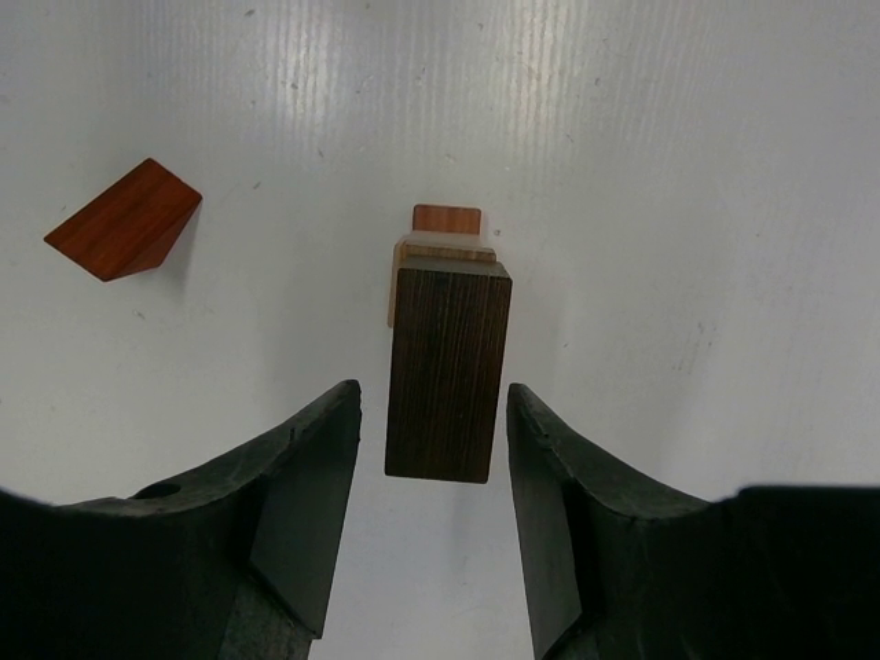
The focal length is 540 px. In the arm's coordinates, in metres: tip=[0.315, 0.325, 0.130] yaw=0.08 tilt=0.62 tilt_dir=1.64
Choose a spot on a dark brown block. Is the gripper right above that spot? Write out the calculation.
Dark brown block: pixel (454, 303)
Spot straight below the gripper: (431, 394)
Offset right in the picture ≈ 0.006 m
Offset up in the picture ≈ 0.027 m
Picture right, in the arm's axes = (cos(yaw), sin(yaw)) = (cos(0.08), sin(0.08)) = (0.997, 0.080)
Picture up, in the arm's axes = (-sin(yaw), cos(yaw)) = (-0.080, 0.997)
Move = offset right × picture right + offset up × picture up = 0.006 × (0.997, 0.080) + 0.027 × (-0.080, 0.997) = (0.004, 0.027) m
Goal = tip + move = (0.315, 0.325) + (0.004, 0.027) = (0.319, 0.352) m
Length of the move = √(0.004² + 0.027²) = 0.027 m
Lined up (within 0.02 m)? 0.027 ≥ 0.02, so no
